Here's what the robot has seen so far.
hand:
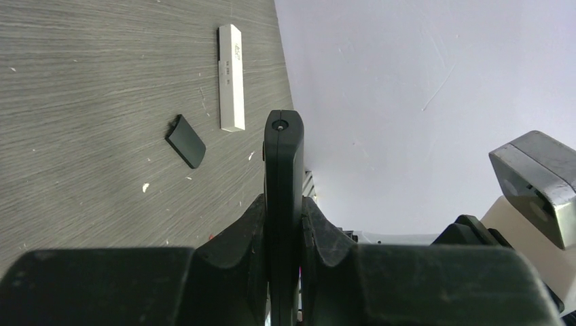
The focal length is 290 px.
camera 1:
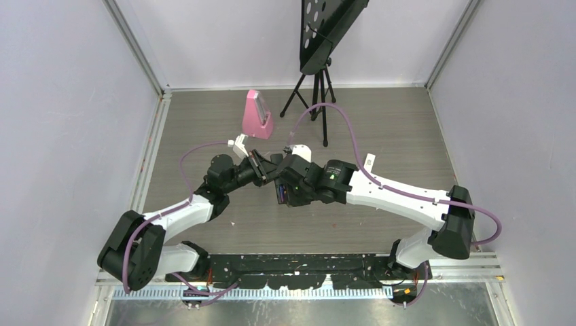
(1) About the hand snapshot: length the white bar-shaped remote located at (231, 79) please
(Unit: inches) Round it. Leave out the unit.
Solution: 6
